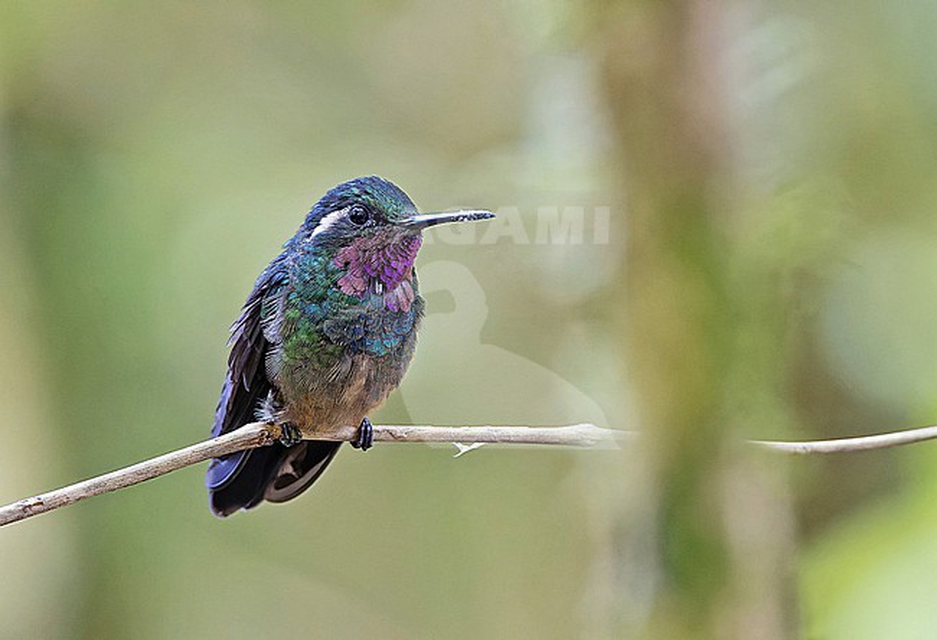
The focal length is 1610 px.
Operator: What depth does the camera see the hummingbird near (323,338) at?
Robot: 32.4 cm
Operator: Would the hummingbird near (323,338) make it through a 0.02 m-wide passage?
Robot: nope
